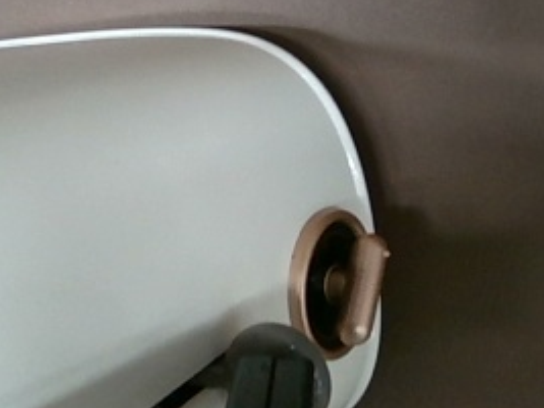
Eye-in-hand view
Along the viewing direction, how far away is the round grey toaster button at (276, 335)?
166 millimetres
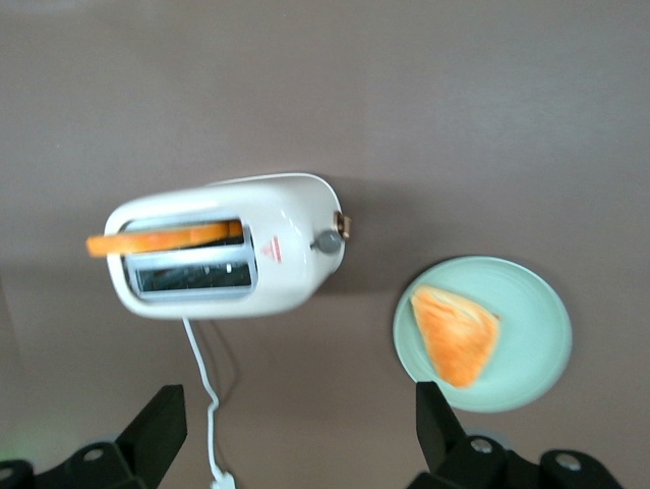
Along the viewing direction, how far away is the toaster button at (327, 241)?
365 millimetres
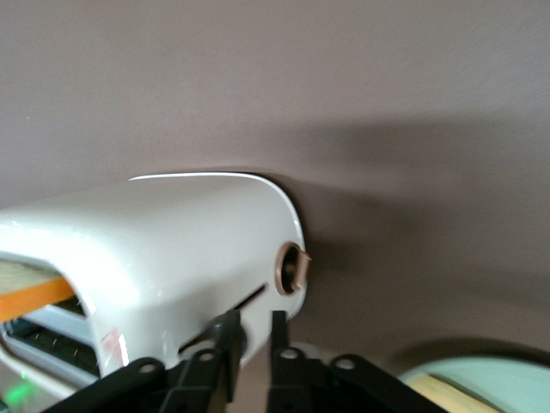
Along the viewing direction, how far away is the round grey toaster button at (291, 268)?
240 millimetres
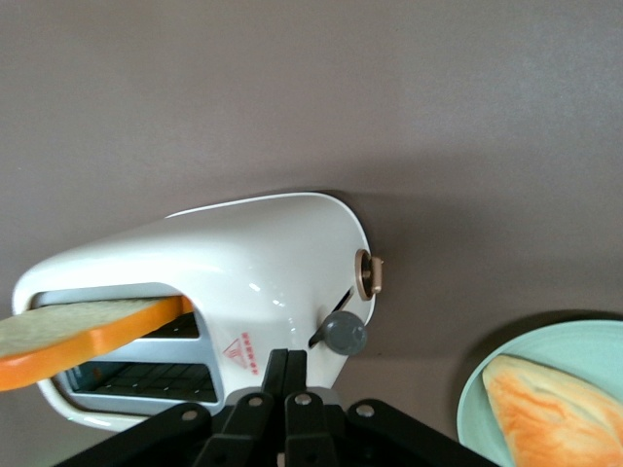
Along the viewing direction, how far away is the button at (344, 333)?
194 millimetres
